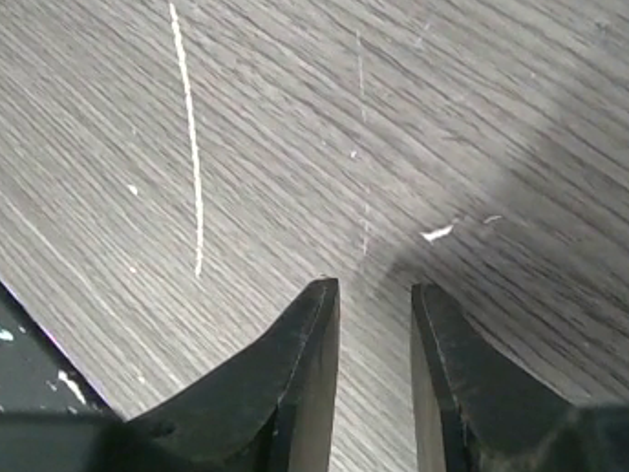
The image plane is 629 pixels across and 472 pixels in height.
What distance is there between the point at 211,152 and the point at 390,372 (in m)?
0.070

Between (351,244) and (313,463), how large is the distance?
0.176ft

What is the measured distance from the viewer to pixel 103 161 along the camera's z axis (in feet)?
0.680

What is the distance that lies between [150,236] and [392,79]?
8.8 cm

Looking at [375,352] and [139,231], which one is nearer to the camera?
[375,352]

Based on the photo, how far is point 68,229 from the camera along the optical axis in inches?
8.78

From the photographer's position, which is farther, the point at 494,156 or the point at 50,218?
the point at 50,218

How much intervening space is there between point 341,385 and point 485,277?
0.156 feet

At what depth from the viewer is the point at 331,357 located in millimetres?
149

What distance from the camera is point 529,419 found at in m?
0.077

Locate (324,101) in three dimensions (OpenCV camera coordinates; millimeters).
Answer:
(2, -30, 158)

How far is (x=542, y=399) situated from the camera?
84 millimetres

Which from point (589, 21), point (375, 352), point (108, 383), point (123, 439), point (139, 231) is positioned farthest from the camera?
point (108, 383)

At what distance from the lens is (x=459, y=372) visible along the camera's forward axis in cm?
9.4

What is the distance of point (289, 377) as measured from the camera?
0.095m

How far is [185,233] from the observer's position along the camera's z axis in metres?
0.193

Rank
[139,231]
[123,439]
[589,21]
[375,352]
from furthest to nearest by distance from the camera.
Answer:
[139,231]
[375,352]
[589,21]
[123,439]

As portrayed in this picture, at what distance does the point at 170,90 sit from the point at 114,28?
2.6 centimetres

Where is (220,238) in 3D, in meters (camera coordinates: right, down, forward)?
(-0.023, 0.001, 0.185)

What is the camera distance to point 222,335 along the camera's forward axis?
19.1 cm

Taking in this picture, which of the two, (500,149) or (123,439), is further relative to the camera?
(500,149)

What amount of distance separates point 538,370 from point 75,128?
0.478 feet

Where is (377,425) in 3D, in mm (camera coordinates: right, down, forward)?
(15, 43, 166)
